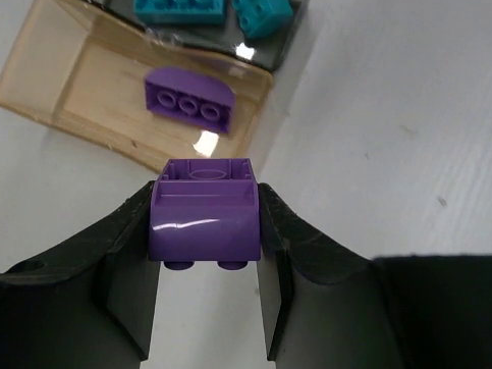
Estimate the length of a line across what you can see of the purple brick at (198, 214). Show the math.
True size ≈ 3.2 cm
Edges: (150, 214), (260, 214)
Size in the image = 260 − 150 = 110 px
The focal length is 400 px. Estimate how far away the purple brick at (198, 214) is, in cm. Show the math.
Depth = focal length × true size / size in the image = 400 × 3.2 / 110 = 11.6 cm
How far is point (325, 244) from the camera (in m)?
0.088
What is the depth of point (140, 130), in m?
0.301
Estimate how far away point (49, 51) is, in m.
0.276
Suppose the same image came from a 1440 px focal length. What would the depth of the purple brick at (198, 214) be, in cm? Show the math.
Depth = focal length × true size / size in the image = 1440 × 3.2 / 110 = 41.9 cm
